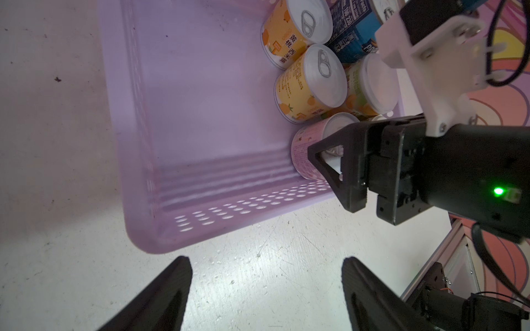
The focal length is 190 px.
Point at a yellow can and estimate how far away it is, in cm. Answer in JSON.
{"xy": [310, 86], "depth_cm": 21.2}
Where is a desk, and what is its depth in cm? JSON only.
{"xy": [58, 144], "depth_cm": 14.9}
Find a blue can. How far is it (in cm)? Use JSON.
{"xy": [350, 39], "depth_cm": 23.9}
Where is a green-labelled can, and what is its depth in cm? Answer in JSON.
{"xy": [370, 82], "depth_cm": 23.1}
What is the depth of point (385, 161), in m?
0.132
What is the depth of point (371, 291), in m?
0.071
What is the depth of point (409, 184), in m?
0.133
